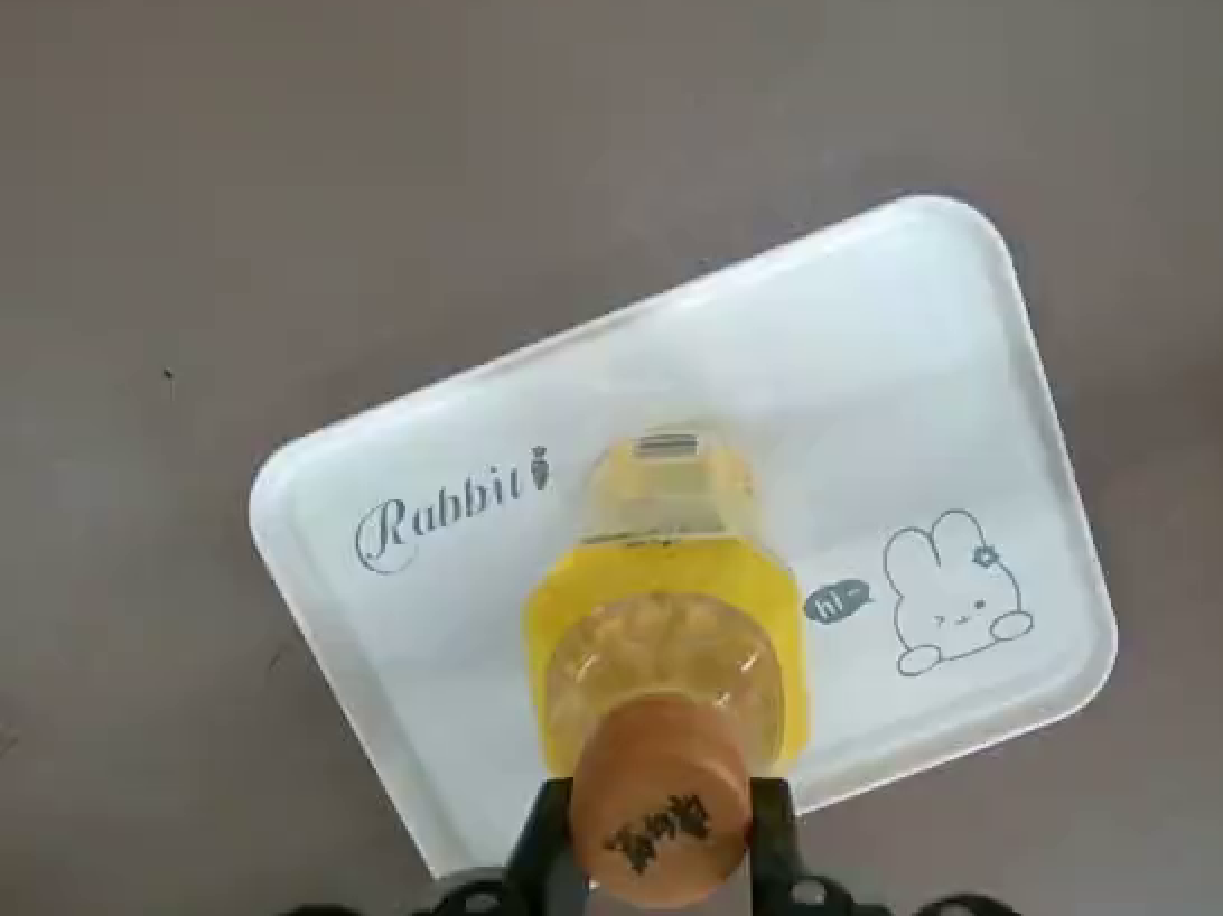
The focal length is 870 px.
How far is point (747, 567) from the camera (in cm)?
18.7
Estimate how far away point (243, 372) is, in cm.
33.0
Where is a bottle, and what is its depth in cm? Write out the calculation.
Position in the image: (664, 625)
Edges: (531, 679), (803, 657)
Size in the image = √((803 - 531)² + (679 - 657)²) = 273 px
Real size ≈ 5.8 cm
Depth = focal length × real size / size in the image = 870 × 5.8 / 273 = 18.5 cm
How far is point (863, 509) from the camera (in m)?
0.349
